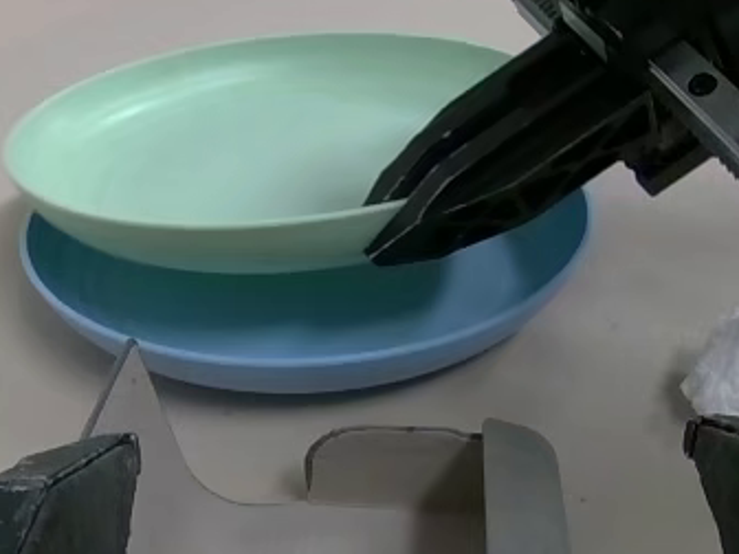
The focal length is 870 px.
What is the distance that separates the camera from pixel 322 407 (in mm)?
232

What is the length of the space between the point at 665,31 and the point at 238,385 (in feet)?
0.438

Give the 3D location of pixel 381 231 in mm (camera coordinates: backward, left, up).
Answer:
(-239, -3, 12)

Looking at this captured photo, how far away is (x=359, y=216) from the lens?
233mm

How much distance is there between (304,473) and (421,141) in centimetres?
9.7

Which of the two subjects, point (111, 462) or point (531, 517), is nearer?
point (111, 462)

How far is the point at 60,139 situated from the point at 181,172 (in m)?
0.044

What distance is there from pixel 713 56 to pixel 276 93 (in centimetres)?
22.3

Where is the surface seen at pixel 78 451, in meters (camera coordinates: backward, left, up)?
(-0.089, 0.031, -0.019)

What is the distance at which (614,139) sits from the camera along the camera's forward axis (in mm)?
218

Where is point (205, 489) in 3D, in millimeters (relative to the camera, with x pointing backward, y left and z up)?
(-207, 40, -52)

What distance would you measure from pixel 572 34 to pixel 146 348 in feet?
0.437

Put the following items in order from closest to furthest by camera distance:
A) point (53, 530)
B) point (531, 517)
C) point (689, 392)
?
point (53, 530)
point (531, 517)
point (689, 392)

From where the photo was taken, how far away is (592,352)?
254 millimetres

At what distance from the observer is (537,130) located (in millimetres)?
222

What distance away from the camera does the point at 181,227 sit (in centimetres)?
23.0

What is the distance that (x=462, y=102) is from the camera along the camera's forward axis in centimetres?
24.0

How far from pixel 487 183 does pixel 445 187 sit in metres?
0.011

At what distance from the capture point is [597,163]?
0.735 ft

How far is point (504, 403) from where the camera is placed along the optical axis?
0.235 meters

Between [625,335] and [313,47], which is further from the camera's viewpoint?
[313,47]

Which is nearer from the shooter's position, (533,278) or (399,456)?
(399,456)

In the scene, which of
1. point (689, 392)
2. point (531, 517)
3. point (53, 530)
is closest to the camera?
point (53, 530)
